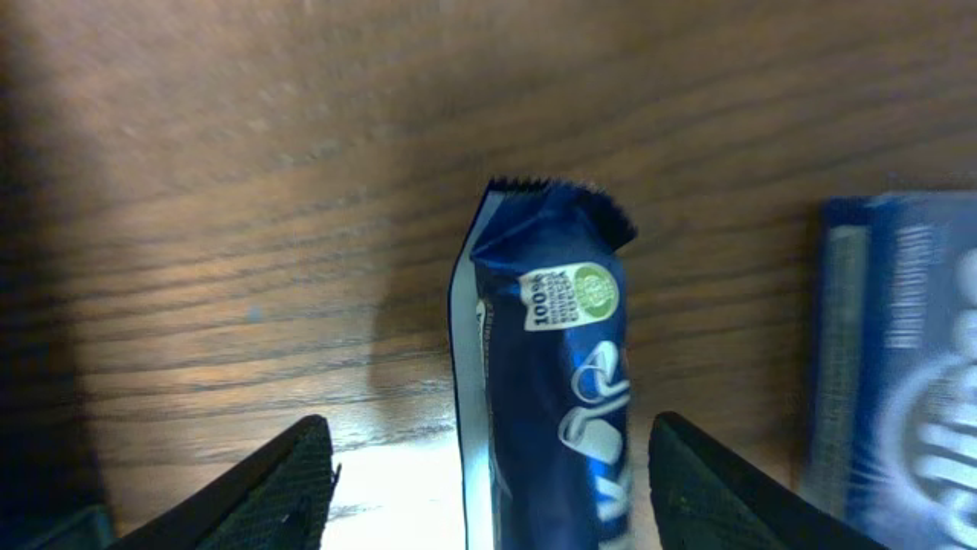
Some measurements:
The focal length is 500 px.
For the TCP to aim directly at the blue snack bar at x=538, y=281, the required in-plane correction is 0.9 cm to the right and 3.5 cm up.
